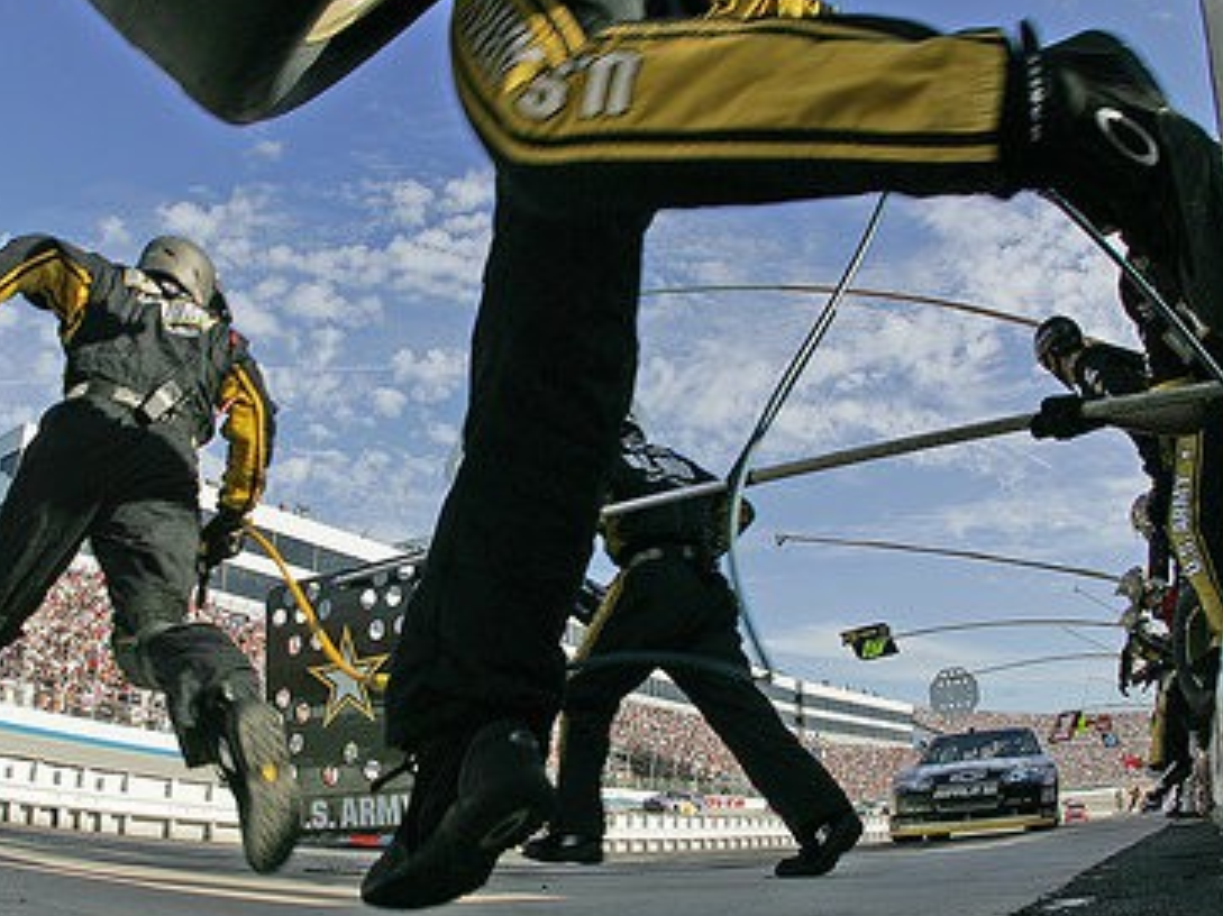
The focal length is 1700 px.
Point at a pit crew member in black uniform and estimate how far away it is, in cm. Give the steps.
Position in the image: (122, 513)
Endpoints: (102, 257), (251, 863)
Size in pixels = sqrt((251 - 102)^2 + (863 - 257)^2) = 624 px
True size: about 130.3 cm
Distance = focal length * true size / size in pixels = 1700 * 130.3 / 624 = 355.0 cm
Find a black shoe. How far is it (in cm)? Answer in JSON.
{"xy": [1137, 170], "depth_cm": 149.1}
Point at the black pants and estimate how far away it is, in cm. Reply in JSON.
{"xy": [129, 553], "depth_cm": 352.4}
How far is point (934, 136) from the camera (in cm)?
147.1
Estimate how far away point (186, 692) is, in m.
3.257
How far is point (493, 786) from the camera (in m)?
1.770
